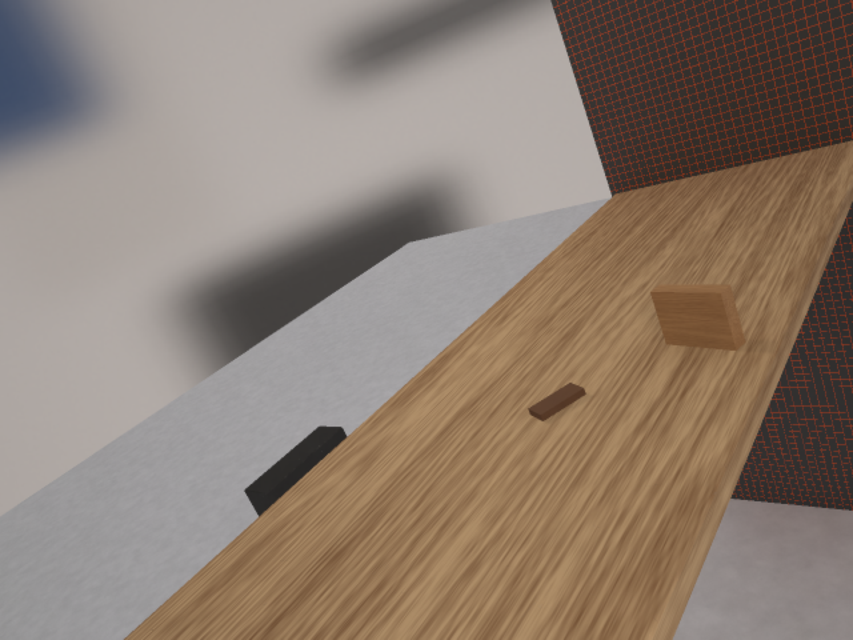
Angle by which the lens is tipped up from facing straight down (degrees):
73 degrees
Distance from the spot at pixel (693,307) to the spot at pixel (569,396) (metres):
0.18 m
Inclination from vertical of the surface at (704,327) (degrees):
0 degrees
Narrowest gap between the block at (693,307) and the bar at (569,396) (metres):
0.13 m
